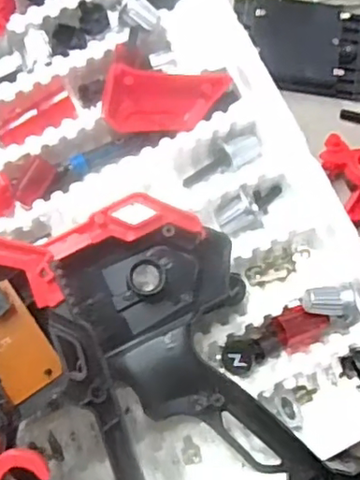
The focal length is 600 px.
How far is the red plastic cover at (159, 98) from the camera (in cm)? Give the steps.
Edge pixels: (105, 79), (230, 90)
Real span: about 6.6 cm
Apparent span = sqrt((230 - 105)^2 + (90 - 79)^2) = 125 px
Distance from the camera = focal length * real span / apparent span = 600 * 6.6 / 125 = 31.7 cm
